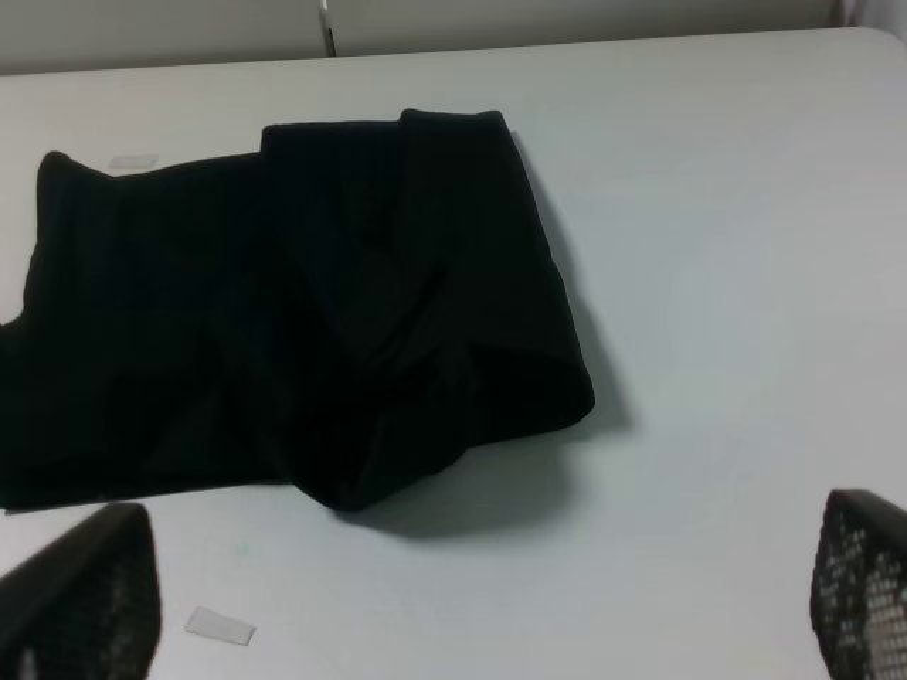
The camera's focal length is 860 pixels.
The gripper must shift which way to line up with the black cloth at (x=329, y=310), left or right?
Going by the photo, left.

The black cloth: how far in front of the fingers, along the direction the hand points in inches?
Estimated 13.3 inches.

